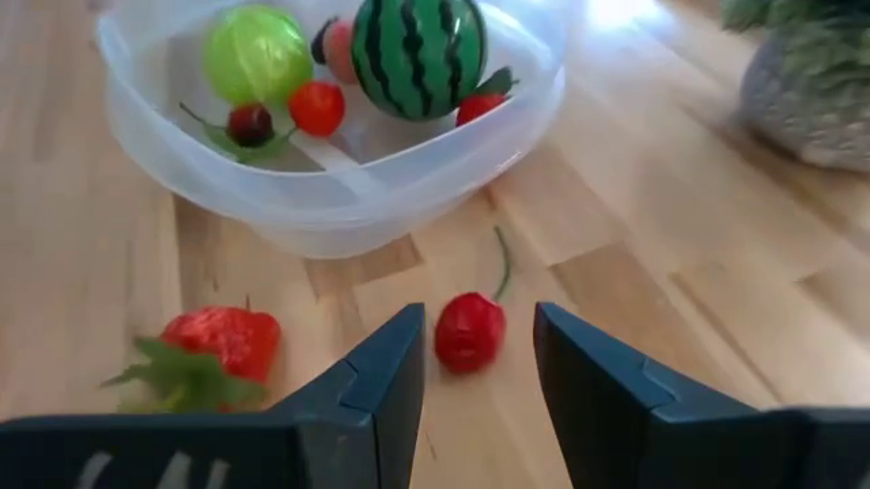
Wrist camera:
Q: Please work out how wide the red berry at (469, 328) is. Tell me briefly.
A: My estimate is 2.2 cm.
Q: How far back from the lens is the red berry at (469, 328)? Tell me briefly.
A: The camera is 14.0 cm from the red berry at (469, 328).
